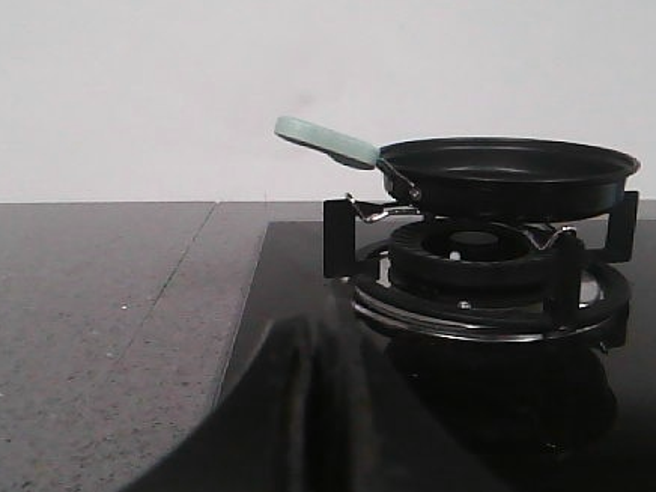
What's the camera's distance to the point at (402, 342)?
[1] 20 cm [2] 10 cm [3] 41 cm
Answer:
[3] 41 cm
Taking 50 cm as the threshold, is the point at (342, 184) beyond it from the camera?
[1] Yes [2] No
Answer:
[1] Yes
Looking from the camera, how much further away is the point at (54, 21) than the point at (622, 491)?
[1] 41 cm [2] 82 cm
Answer:
[1] 41 cm
Give me the direct distance from the point at (342, 184) to the point at (54, 21).
[1] 20 cm [2] 32 cm [3] 12 cm [4] 51 cm
Answer:
[2] 32 cm
Estimate depth: the point at (86, 471).
[1] 31 cm [2] 11 cm [3] 18 cm [4] 6 cm
Answer:
[1] 31 cm
